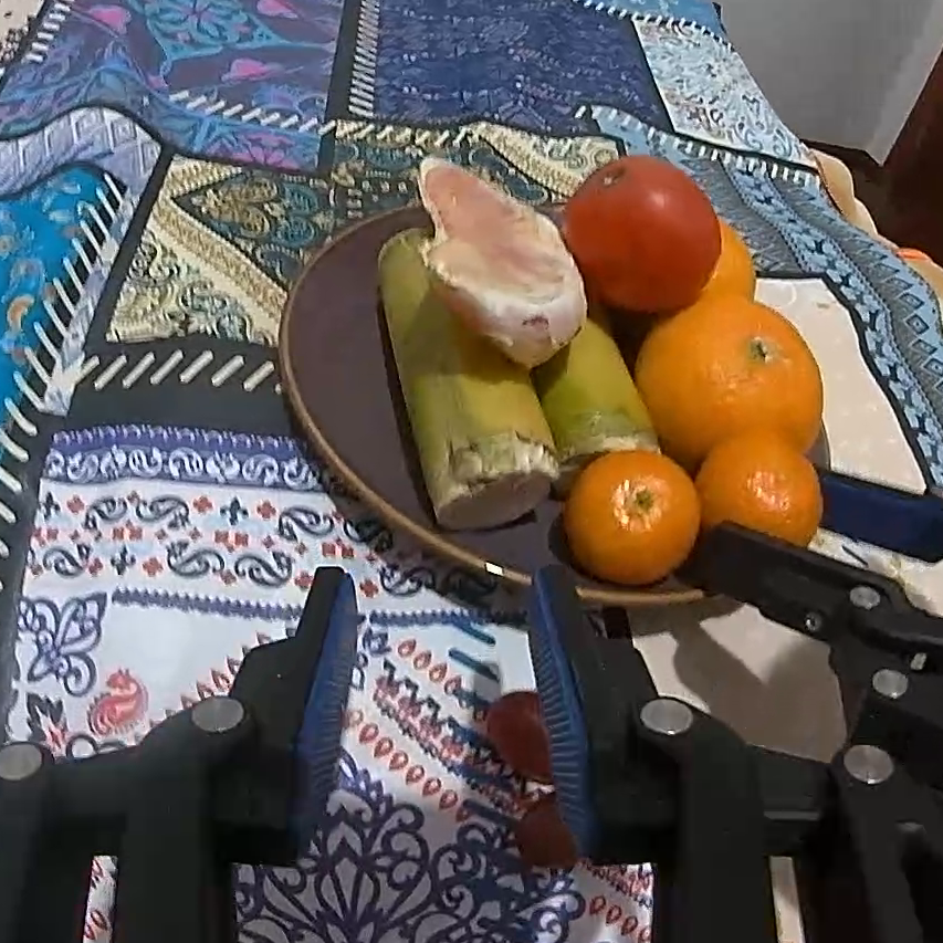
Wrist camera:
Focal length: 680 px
Trimming the image upward from its lower edge, which of the small orange near (632, 502) or the small red fruit near (639, 228) is the last to be trimmed off?
Answer:
The small red fruit.
If the photo is revealed on screen with an upward wipe, which of the small orange near (632, 502) or the small red fruit near (639, 228) shows up first?
Answer:
The small orange.
Which side border of the image, right or left, has more space between it and the small orange near (632, 502)?
Answer:
Left.
Counting pixel columns from the left edge, does the small orange near (632, 502) come before the middle column?
Answer:
No.
